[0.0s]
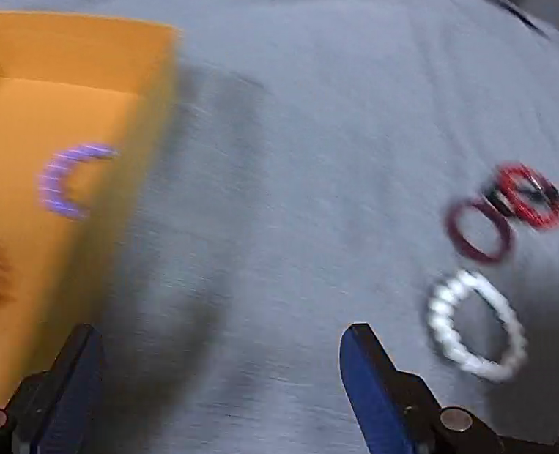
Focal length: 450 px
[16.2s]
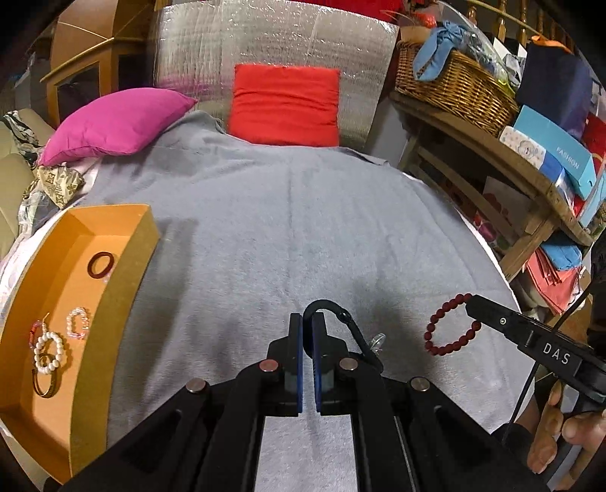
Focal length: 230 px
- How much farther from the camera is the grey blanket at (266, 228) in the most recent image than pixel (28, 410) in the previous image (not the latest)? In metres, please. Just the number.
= 0.28
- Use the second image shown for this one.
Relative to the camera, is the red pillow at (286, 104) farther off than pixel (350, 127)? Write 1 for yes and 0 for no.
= 0
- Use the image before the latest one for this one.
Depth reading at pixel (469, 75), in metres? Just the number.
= 0.41
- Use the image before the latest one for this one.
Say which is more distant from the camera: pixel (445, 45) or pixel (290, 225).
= pixel (445, 45)
